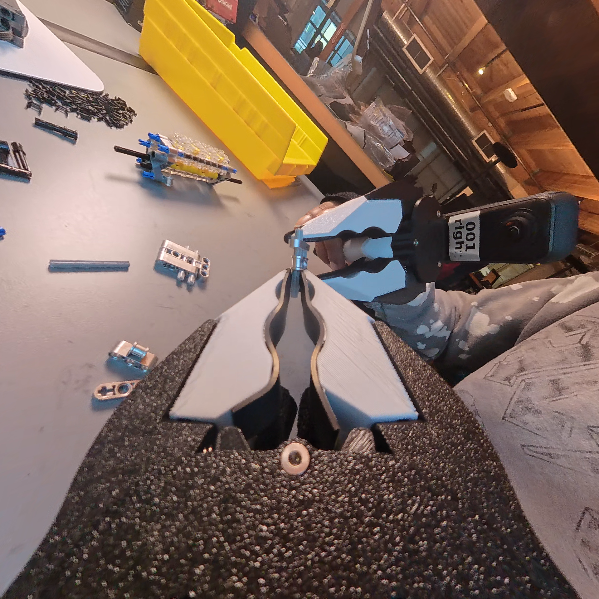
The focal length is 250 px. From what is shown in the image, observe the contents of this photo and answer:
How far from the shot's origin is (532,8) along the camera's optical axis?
2624 mm

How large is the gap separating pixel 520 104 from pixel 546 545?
669.4cm

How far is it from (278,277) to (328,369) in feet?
0.201

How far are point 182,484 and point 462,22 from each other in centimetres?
672.6

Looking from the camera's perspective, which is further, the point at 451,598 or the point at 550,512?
the point at 550,512

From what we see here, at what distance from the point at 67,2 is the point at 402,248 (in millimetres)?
546

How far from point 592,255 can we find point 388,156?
22.014ft

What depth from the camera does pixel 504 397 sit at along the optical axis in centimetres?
25.2

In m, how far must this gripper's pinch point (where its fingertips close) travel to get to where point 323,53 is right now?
6.461

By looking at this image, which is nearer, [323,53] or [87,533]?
[87,533]

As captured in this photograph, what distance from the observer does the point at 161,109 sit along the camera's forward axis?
338 mm

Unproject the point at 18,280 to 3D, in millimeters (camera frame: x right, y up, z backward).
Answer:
(-143, 10, -128)

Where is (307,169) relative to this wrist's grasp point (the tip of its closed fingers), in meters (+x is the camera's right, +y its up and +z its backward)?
(0.017, 0.257, -0.373)

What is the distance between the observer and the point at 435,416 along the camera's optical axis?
0.211 feet

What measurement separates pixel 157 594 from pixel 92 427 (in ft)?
0.359

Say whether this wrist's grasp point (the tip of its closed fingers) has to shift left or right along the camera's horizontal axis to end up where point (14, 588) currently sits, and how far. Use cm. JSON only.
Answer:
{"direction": "left", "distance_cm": 4.5}

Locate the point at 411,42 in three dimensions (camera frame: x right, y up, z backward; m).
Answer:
(2.162, 4.953, -4.845)

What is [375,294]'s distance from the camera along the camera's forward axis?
0.615 ft

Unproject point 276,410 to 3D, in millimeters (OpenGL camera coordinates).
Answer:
(-7, -35, -78)

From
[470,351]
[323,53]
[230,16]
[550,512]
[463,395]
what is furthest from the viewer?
[323,53]

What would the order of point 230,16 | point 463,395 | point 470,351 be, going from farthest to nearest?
1. point 230,16
2. point 470,351
3. point 463,395

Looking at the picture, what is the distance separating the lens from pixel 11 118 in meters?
0.179

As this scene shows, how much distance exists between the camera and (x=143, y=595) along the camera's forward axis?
0.120 feet

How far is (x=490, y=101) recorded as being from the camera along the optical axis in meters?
4.898

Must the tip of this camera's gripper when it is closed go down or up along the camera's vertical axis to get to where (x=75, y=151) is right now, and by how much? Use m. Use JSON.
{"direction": "up", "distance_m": 0.104}

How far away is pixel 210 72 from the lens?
36.7 centimetres

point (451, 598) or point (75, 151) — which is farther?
point (75, 151)
